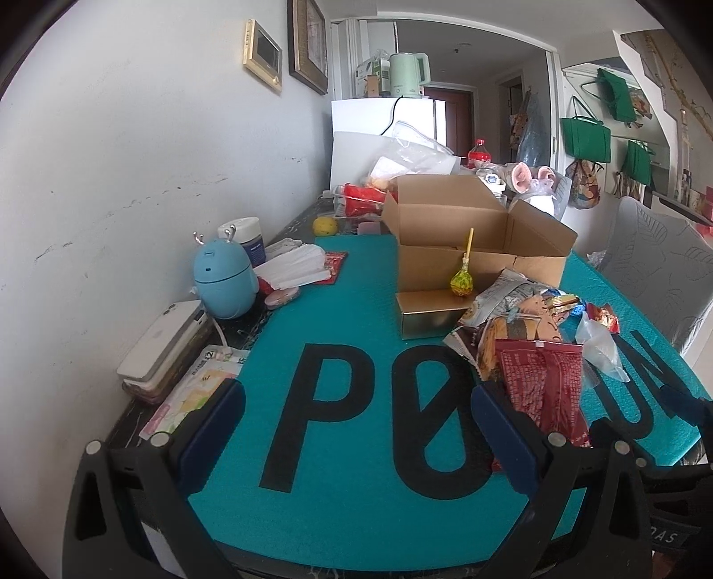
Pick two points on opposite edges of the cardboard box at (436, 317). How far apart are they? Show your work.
Real span ≈ 5.3 cm
Endpoints: (434, 290), (438, 336)
Span in the image = √((438 - 434)² + (336 - 290)²) = 46 px
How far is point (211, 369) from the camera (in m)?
0.270
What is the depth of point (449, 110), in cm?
305.2
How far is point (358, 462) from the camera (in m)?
0.178
